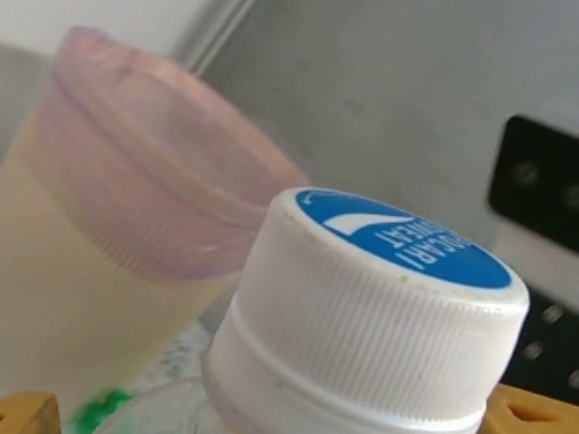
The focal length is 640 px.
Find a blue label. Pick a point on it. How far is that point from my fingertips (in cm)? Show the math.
Where the fingertips would meet: at (251, 417), depth ~ 9.3 cm
Blue label: at (392, 234), depth ~ 7.5 cm
Forward = object depth - fingertip depth = 7.5 - 9.3 = -1.8 cm
Right of the fingertips ~ 1.6 cm
Down from the fingertips ~ -2.8 cm
Straight-line distance = sqrt(forward**2 + right**2 + down**2) = sqrt((-1.8)**2 + 1.6**2 + (-2.8)**2) = 3.7 cm
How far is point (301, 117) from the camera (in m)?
0.97
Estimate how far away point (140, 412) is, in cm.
8.4
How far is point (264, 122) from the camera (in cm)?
99.9
